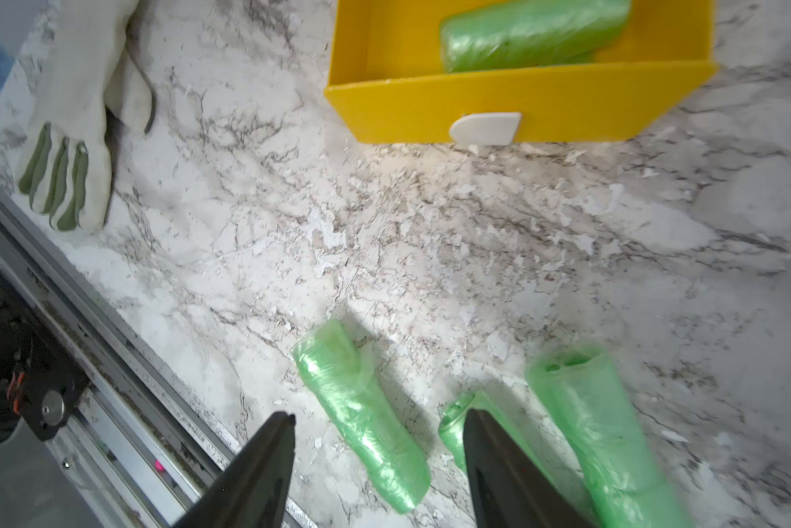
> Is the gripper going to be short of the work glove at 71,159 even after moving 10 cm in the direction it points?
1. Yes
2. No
1
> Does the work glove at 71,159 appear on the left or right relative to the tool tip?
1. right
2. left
2
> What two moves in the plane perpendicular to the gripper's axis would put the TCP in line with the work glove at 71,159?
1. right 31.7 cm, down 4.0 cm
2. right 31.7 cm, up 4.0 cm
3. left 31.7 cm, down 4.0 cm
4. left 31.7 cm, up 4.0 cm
4
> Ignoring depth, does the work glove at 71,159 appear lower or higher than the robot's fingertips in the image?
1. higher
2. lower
1
